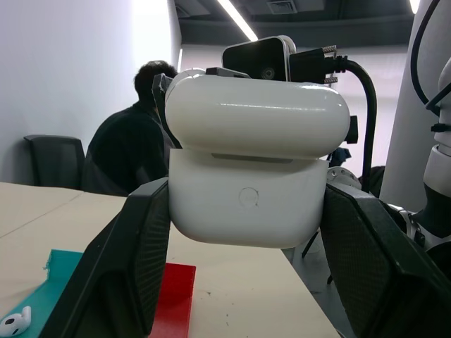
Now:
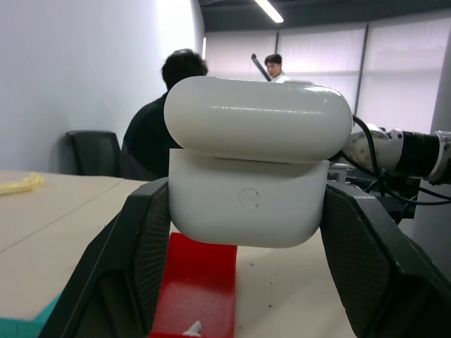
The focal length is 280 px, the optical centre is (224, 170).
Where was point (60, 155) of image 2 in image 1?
[15, 161]
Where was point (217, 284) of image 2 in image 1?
[171, 316]
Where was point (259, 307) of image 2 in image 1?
out of view
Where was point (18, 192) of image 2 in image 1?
out of view
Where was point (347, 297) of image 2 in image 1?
on the gripper
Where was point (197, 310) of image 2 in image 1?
out of view
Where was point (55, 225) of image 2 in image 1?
out of view
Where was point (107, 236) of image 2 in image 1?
on the gripper
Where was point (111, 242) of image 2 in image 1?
on the gripper
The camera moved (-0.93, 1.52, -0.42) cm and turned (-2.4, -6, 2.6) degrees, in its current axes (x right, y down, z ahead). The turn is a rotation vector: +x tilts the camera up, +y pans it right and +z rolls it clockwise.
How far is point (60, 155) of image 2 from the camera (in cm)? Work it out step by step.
In image 1: (15, 161)
Lens distortion: small
Corrected for the turn = (15, 161) rotated by (2.4, 6, -2.6) degrees = (57, 158)
Disparity in x = 57 - 60 = -3 px, too small to triangulate
Depth by eye ≈ 101.8 cm
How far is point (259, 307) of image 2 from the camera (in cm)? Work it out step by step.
In image 1: out of view, so can't triangulate
Depth by eye ≈ 25.0 cm
